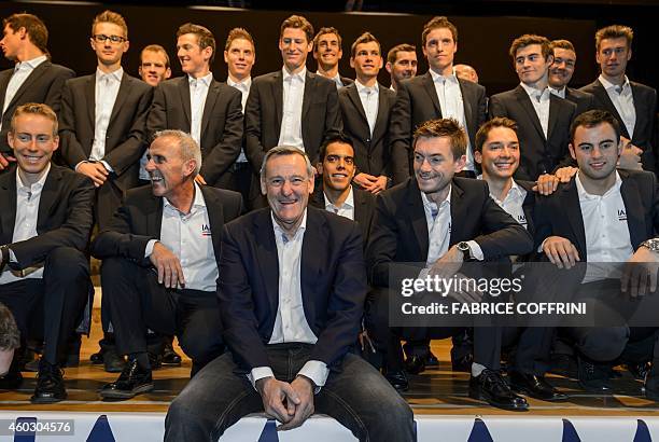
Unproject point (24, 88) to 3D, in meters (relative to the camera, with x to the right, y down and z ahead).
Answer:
(-1.65, -0.71, 4.92)

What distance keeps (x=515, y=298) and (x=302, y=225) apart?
945 mm

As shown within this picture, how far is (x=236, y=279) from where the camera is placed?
10.6ft

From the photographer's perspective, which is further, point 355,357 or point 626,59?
point 626,59

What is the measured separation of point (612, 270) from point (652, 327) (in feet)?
0.91

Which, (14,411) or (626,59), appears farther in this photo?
(626,59)

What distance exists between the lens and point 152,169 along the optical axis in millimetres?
3840

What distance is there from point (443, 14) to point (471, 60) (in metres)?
0.55

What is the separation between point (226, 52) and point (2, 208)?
2.07m

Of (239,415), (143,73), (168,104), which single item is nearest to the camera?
(239,415)

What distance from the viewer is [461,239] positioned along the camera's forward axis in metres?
3.76

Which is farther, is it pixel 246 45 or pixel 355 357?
pixel 246 45

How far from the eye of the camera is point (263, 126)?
16.2 ft

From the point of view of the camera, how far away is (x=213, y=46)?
5191mm

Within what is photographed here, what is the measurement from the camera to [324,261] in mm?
3289

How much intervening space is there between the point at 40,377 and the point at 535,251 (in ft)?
6.93

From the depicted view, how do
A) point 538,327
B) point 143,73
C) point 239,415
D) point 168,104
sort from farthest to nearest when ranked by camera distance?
1. point 143,73
2. point 168,104
3. point 538,327
4. point 239,415

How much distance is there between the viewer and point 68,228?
3.83 m

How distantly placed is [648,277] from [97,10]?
4.96m

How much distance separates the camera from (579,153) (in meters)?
3.96

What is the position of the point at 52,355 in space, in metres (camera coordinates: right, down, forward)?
(-1.08, 0.52, 3.55)

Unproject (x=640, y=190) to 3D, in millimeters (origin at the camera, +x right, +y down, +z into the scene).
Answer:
(1332, -132, 3910)

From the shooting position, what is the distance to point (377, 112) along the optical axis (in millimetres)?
5152
